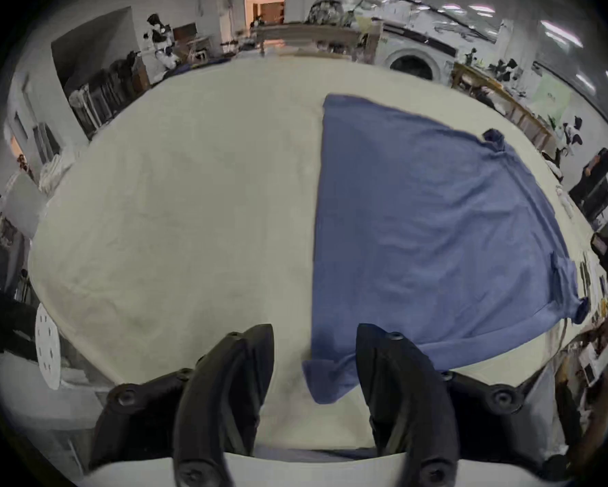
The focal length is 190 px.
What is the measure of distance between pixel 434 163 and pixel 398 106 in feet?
0.690

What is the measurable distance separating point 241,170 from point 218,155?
4.8cm

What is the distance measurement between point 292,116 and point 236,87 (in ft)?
0.763

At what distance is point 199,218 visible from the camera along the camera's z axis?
20.5cm

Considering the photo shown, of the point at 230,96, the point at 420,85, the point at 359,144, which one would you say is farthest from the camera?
the point at 420,85

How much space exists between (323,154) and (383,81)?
1.649 ft

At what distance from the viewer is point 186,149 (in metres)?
0.235

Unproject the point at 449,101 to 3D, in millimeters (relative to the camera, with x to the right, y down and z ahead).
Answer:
(538, -531, 456)

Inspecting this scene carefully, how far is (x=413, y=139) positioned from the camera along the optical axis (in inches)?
10.54

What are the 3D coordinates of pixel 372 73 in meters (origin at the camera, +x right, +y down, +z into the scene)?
(0.235, -0.602, 0.488)

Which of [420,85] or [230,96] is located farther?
[420,85]

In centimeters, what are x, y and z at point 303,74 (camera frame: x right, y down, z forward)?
(-0.7, -47.3, 41.3)

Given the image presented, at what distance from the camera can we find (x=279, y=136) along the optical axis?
0.819ft

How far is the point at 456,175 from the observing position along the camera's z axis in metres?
0.245

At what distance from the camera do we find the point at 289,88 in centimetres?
34.8

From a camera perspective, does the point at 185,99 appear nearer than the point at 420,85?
Yes

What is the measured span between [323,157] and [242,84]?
360mm

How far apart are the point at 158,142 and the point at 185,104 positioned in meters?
0.165

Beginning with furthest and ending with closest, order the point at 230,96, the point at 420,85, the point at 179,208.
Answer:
the point at 420,85 > the point at 230,96 > the point at 179,208

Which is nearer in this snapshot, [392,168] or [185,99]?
[392,168]

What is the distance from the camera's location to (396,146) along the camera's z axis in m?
0.256

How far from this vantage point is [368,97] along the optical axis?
0.345m

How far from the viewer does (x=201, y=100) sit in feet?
1.061
